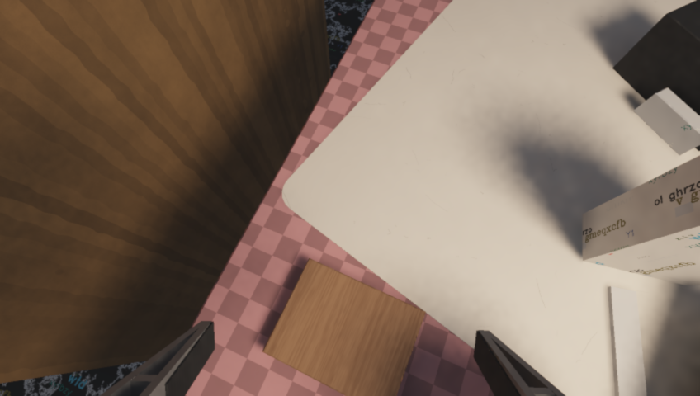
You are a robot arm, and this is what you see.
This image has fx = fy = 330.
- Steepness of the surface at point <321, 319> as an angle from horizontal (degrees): 0
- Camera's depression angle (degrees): 68
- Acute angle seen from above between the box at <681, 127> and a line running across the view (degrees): 62
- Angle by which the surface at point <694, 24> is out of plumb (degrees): 90
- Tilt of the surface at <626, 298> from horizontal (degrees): 0
